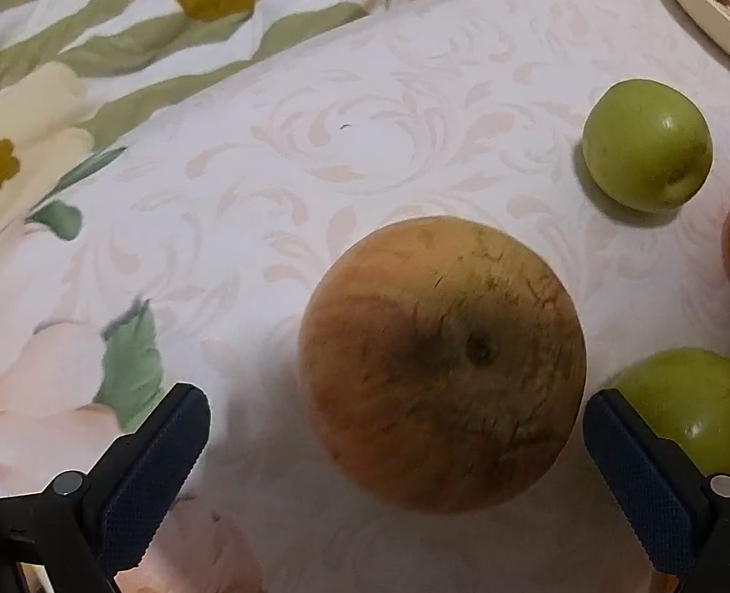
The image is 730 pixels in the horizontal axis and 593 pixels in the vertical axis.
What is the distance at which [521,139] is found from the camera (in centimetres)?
17.0

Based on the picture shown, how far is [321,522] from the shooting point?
0.128 m

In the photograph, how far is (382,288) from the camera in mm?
87

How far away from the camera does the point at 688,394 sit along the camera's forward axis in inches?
3.65

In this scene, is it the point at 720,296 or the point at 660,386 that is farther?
the point at 720,296

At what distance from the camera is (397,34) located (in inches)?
7.56

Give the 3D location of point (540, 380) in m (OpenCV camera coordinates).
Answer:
(0.036, 0.018, 0.087)

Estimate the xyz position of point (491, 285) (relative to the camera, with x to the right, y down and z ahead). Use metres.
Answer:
(0.026, -0.002, 0.091)

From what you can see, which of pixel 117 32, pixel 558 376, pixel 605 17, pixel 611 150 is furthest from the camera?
pixel 117 32

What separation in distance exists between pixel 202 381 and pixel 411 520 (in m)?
0.082

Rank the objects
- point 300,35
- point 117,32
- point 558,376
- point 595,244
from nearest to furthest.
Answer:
point 558,376, point 595,244, point 300,35, point 117,32

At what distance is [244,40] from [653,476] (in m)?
0.517

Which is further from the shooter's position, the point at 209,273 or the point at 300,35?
the point at 300,35

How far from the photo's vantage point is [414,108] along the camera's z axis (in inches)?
6.93

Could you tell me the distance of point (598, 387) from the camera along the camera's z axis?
5.42 inches

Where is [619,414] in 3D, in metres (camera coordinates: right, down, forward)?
(0.059, 0.029, 0.090)

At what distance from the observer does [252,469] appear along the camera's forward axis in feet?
0.440

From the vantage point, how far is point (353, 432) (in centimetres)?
8.4

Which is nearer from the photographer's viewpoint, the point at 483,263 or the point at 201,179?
the point at 483,263

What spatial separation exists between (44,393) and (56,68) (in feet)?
1.540

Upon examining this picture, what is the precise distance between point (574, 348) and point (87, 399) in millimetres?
162

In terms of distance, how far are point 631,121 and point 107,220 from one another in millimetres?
206

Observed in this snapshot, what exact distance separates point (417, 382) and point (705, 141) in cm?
13.9
